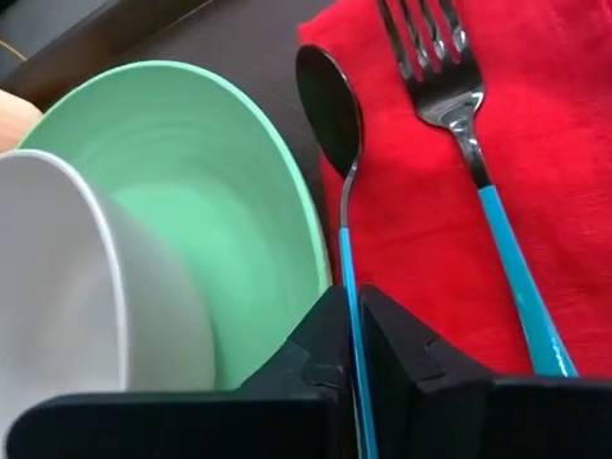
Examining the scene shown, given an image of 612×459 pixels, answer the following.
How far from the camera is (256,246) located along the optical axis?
0.182 meters

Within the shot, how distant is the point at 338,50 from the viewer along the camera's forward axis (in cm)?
17.7

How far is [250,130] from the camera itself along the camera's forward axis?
6.42 inches

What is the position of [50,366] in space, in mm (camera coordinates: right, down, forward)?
(-135, 72, 216)

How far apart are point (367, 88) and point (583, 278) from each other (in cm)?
10.4

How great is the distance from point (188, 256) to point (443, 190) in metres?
0.123

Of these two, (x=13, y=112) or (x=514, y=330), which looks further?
(x=13, y=112)

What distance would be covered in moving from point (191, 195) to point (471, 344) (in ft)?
0.477

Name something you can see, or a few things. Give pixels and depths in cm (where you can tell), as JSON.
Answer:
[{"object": "blue-handled spoon", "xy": [334, 115]}, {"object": "red napkin", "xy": [557, 191], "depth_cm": 12.5}, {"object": "blue-handled fork", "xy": [474, 153], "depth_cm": 14.1}]

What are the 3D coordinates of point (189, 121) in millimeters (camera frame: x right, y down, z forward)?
(-56, -52, 198)

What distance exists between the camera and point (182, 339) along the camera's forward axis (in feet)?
0.469

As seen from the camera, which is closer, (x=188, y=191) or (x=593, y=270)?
(x=593, y=270)

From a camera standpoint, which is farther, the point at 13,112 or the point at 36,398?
the point at 13,112

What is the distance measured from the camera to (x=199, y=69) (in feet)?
0.564

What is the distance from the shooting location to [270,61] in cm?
20.9

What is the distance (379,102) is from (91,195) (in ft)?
0.364

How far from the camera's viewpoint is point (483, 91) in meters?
0.144

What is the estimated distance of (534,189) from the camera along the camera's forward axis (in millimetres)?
129
